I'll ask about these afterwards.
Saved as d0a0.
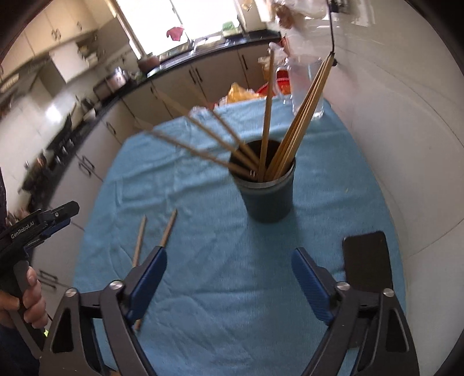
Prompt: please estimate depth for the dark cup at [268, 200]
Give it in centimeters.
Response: 20.4

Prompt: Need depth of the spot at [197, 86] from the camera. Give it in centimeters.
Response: 120.1

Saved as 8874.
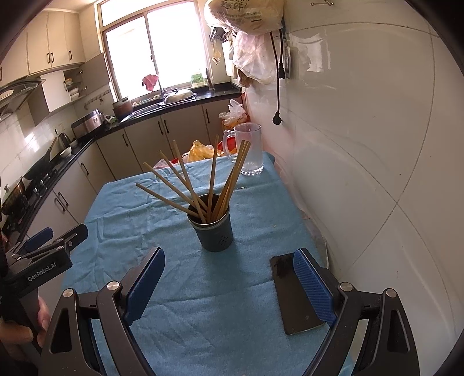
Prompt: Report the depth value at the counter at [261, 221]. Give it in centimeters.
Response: 41.8

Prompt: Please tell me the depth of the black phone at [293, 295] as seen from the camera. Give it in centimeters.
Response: 27.3

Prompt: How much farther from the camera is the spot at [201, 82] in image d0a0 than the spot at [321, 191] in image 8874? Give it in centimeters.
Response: 67.9

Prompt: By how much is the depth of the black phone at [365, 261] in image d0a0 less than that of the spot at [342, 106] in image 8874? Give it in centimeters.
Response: 11.6

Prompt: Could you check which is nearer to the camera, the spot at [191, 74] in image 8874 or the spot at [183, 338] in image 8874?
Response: spot at [183, 338] in image 8874

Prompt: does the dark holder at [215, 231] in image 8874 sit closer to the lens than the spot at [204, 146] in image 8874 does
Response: Yep

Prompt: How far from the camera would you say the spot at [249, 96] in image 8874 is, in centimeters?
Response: 105.1

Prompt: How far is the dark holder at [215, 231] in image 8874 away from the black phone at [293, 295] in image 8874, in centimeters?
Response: 18.9

